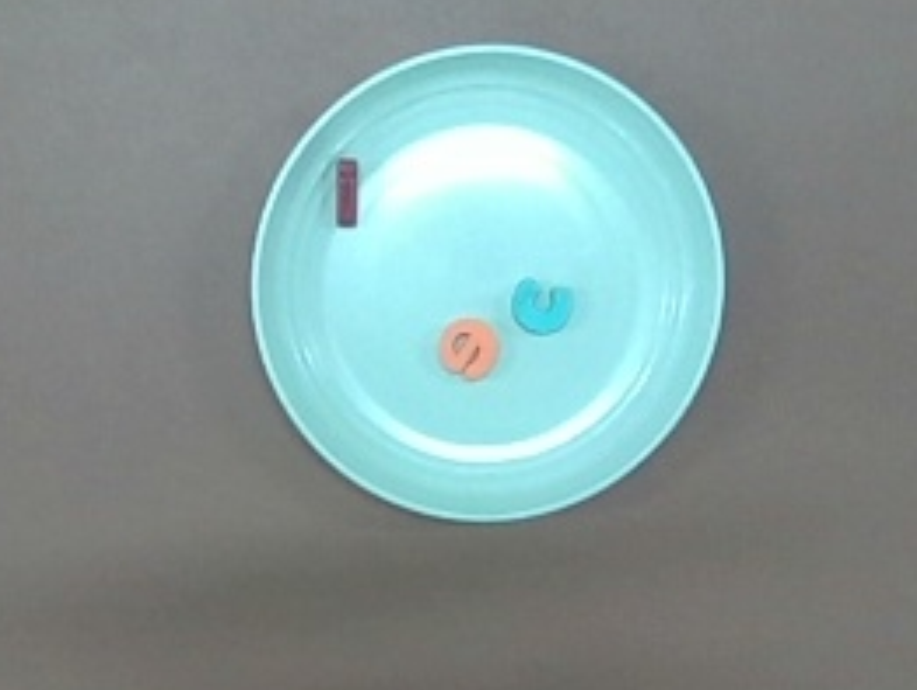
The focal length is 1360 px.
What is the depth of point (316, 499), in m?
0.610
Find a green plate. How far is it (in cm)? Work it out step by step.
Location: (519, 169)
Opposite edges: (488, 47), (488, 520)
Span in the image = 520 - 47 = 473 px
True span ≈ 19.8 cm
Distance from the camera = focal length * true span / span in the image = 1360 * 19.8 / 473 = 56.9 cm
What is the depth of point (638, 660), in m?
0.622
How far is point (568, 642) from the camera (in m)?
0.621
